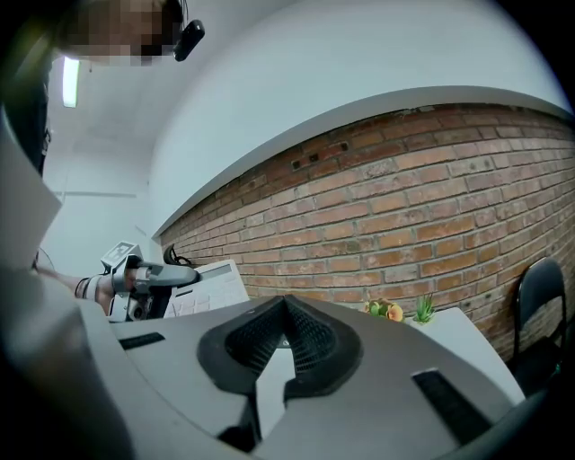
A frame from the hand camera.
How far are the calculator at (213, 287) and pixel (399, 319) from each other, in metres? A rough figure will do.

It's about 0.40 m.

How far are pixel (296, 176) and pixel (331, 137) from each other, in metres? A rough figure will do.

It's about 0.21 m.

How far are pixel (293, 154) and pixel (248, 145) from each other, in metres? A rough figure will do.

It's about 0.19 m.

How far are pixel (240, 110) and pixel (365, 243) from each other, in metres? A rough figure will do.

It's about 0.74 m.

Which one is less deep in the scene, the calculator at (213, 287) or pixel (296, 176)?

the calculator at (213, 287)

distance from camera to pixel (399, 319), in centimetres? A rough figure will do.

Depth: 23 cm.

